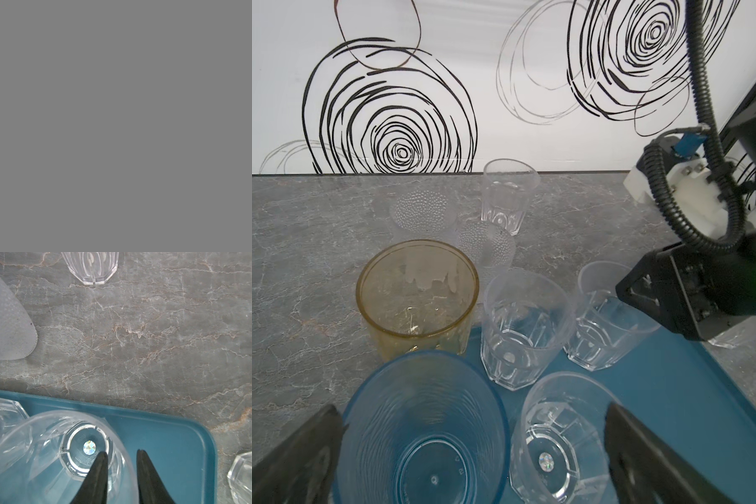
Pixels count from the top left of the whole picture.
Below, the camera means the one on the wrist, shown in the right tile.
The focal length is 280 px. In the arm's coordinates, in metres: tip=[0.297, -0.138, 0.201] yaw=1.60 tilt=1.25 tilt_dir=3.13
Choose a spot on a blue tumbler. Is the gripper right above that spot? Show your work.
Blue tumbler: at (422, 436)
Going straight down, the gripper lands at: (439, 501)
Gap right in the image ≈ -0.019 m
Gap up in the image ≈ 0.043 m
Image right, in the arm's axes = (cos(yaw), sin(yaw)) = (cos(1.60), sin(1.60)) = (-0.029, 1.000)
Image up, in the arm's axes = (-sin(yaw), cos(yaw)) = (-1.000, -0.029)
Move = gap right · image right + gap up · image up = -0.019 · (-0.029, 1.000) + 0.043 · (-1.000, -0.029) = (-0.042, -0.020) m
Goal = tip + move = (0.297, -0.138) + (-0.042, -0.020) = (0.255, -0.158) m
Distance to move = √((-0.042)² + (-0.020)²) = 0.047 m
Lined up (within 0.02 m)? 0.047 ≥ 0.02, so no
